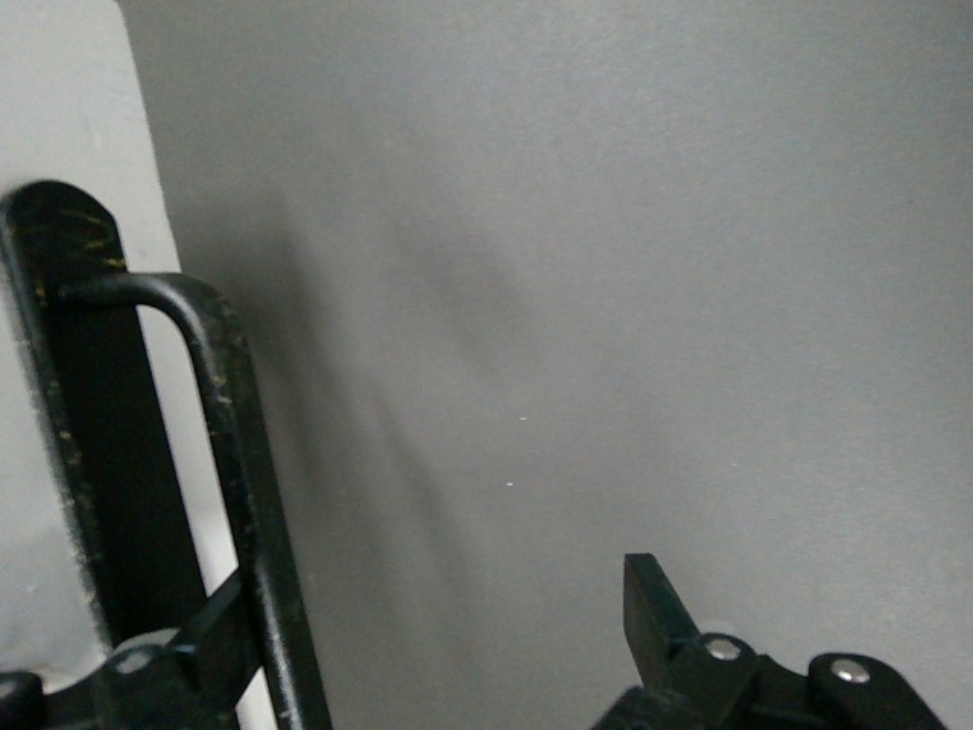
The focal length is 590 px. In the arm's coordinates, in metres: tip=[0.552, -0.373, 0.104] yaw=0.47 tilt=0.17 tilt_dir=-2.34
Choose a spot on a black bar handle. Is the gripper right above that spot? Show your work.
Black bar handle: pixel (245, 458)
Where the gripper would land: (509, 470)
Error right in the picture ≈ -0.037 m
Error up in the picture ≈ 0.048 m
Picture right, in the arm's axes = (cos(yaw), sin(yaw)) = (cos(0.47), sin(0.47)) = (0.892, 0.453)
Picture up, in the arm's axes = (-sin(yaw), cos(yaw)) = (-0.453, 0.892)
Move = error right × picture right + error up × picture up = -0.037 × (0.892, 0.453) + 0.048 × (-0.453, 0.892) = (-0.055, 0.026) m
Target = tip + move = (0.552, -0.373) + (-0.055, 0.026) = (0.497, -0.347) m
Length of the move = √((-0.055)² + 0.026²) = 0.061 m
Lined up (within 0.02 m)? 0.061 ≥ 0.02, so no
